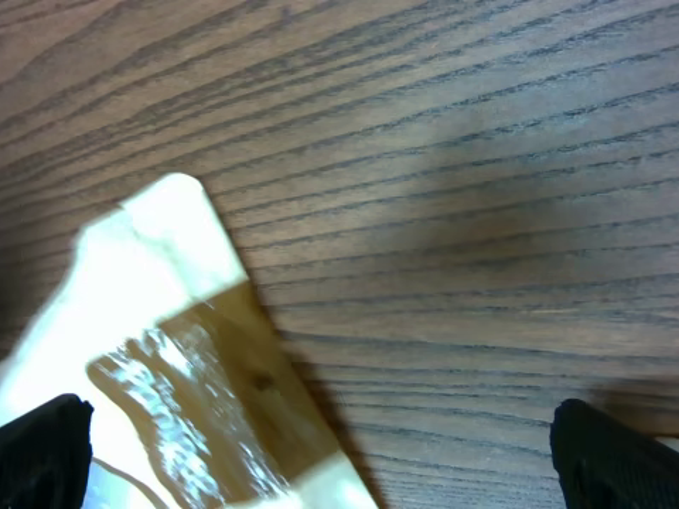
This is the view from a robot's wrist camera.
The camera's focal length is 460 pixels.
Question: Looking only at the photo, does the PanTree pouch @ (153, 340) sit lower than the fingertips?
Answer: no

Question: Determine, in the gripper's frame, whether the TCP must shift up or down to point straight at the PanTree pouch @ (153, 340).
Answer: down

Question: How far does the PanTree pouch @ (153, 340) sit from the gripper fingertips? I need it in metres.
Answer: 0.094

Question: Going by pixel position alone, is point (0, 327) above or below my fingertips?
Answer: above

